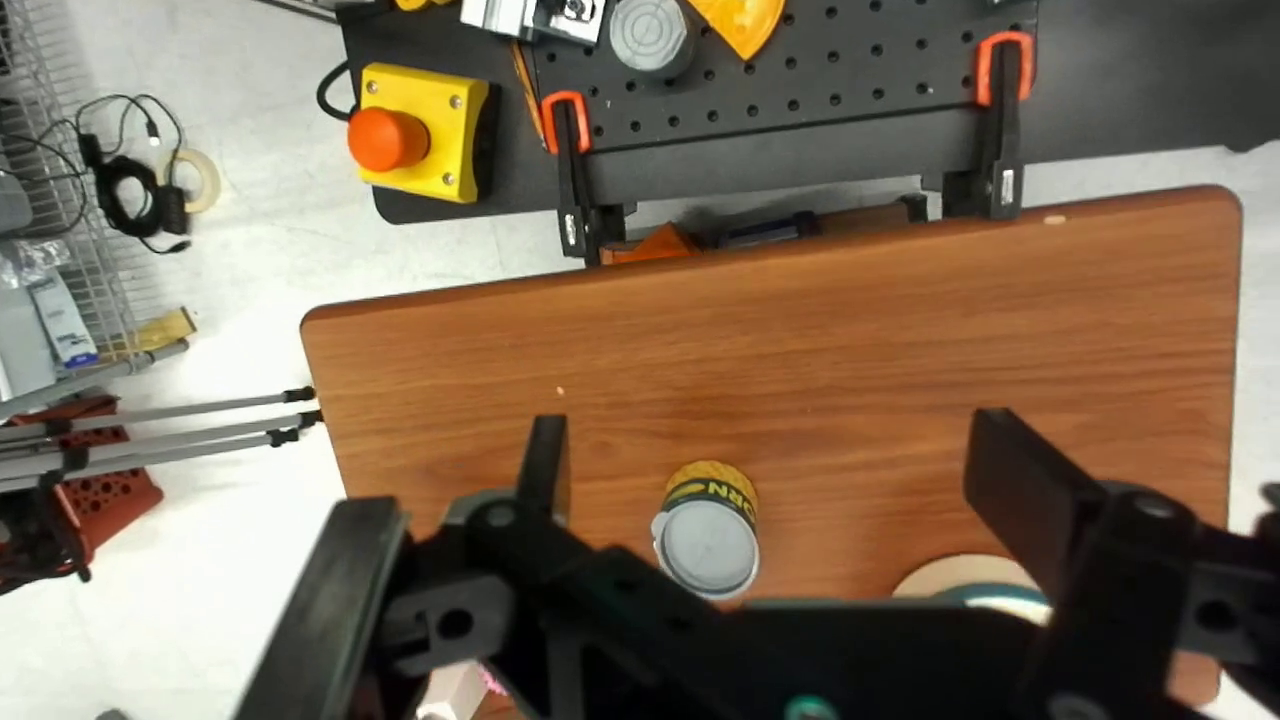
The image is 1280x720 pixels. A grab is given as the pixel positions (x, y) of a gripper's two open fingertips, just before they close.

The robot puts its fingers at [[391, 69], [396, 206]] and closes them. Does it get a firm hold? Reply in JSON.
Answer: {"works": true}

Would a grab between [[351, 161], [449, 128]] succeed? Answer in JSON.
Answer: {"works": true}

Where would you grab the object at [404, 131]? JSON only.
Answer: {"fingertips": [[395, 90], [400, 187]]}

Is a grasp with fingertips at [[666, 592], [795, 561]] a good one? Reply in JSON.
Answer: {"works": false, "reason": "slips"}

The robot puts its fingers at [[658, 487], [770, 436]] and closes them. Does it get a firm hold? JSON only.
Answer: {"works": false, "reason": "slips"}

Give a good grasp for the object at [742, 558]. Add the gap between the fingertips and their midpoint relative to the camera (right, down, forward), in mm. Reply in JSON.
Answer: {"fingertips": [[649, 491], [773, 551]], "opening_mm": 89, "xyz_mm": [48, 105, 478]}

